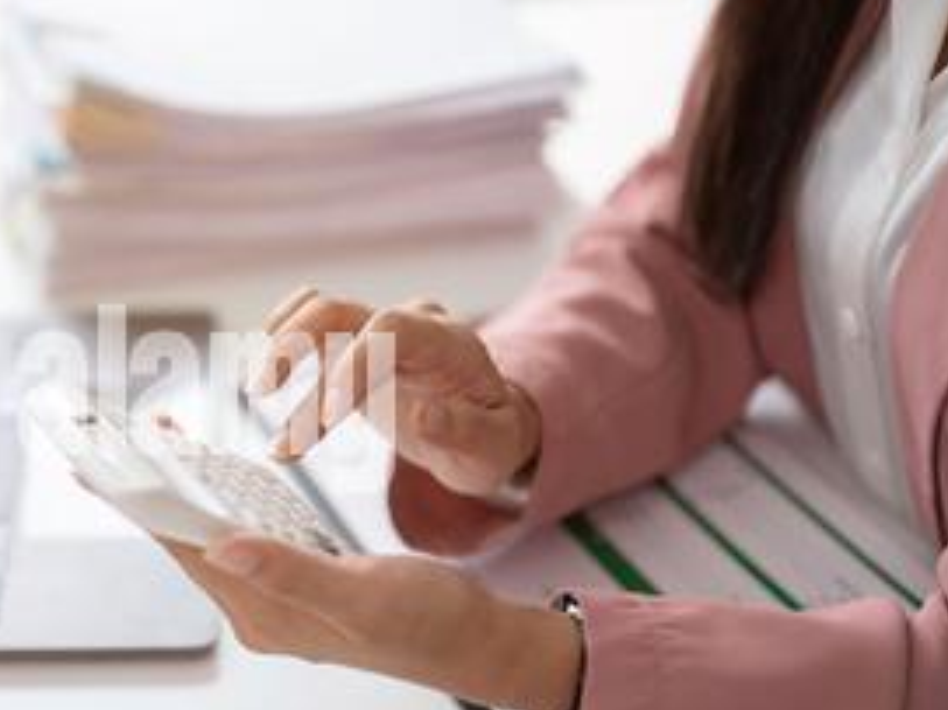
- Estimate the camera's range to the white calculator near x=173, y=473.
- Approximately 88.2 cm
